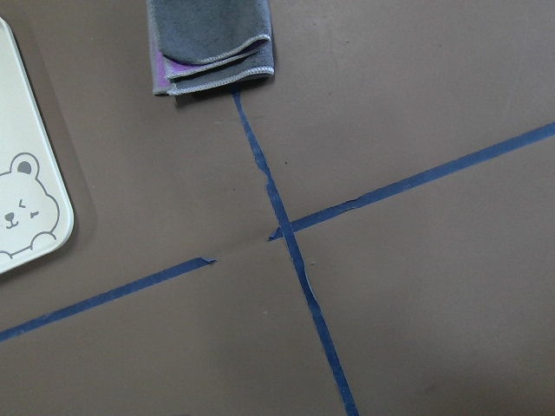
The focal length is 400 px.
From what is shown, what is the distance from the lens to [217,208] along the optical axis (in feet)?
1.25

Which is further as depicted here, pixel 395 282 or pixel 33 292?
pixel 33 292

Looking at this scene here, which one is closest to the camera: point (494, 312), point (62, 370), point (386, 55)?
point (494, 312)

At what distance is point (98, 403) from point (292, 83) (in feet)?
1.19

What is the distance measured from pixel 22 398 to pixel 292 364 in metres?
0.28

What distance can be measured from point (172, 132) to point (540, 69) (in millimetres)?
332

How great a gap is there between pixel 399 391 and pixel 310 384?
7.7 cm

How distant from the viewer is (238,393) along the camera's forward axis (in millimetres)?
371

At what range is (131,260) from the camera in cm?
39.3

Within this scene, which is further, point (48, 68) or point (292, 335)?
point (48, 68)

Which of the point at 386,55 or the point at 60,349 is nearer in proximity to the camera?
the point at 386,55

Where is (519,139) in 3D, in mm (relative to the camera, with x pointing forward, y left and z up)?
(337, -203, 57)

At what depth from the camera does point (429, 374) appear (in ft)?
1.13

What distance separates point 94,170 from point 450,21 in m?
0.36

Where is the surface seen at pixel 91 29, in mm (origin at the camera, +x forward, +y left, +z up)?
(410, 192, 182)

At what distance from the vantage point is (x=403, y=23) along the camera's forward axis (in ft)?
1.17

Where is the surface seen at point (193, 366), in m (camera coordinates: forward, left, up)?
(0.379, 0.080, -0.151)

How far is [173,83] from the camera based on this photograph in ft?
1.25

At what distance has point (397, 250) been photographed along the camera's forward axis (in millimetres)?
351

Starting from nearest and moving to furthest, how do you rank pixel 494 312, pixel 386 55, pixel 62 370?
pixel 494 312, pixel 386 55, pixel 62 370

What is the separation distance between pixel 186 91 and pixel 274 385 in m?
0.28

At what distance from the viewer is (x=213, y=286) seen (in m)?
0.38

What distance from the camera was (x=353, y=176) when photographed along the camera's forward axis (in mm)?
359
